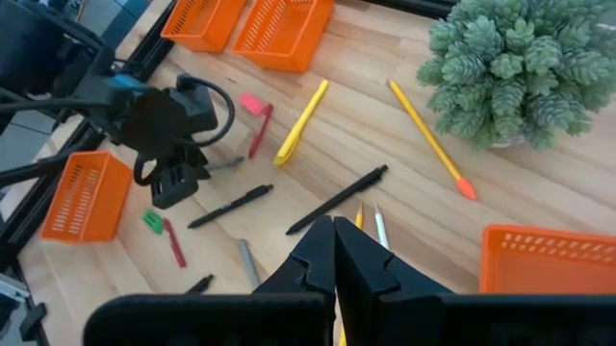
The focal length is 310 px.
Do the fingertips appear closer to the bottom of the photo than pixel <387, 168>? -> yes
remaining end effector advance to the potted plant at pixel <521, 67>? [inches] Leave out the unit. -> 5.1
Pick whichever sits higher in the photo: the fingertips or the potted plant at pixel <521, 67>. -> the potted plant at pixel <521, 67>
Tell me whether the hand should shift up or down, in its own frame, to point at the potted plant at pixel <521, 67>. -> up
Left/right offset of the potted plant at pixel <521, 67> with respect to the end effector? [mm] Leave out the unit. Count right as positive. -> 137
